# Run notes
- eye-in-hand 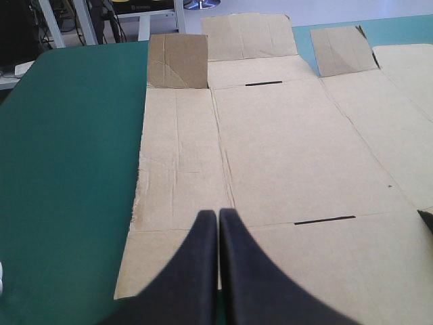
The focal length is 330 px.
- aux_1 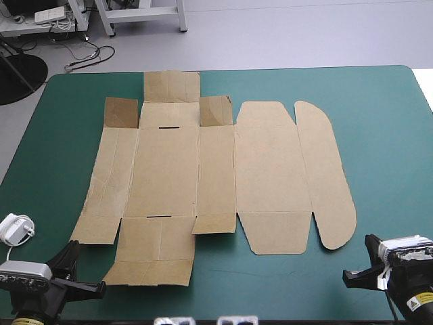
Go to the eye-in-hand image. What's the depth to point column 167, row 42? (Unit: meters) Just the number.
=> 0.522
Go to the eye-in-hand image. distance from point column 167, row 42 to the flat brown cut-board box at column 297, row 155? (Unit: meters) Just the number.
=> 0.279
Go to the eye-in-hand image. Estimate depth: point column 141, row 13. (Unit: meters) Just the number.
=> 2.404
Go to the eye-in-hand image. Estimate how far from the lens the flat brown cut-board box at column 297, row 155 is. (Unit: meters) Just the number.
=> 0.380
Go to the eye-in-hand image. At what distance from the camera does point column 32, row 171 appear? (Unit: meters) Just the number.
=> 0.378
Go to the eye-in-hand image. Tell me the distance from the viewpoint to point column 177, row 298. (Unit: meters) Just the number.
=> 0.067
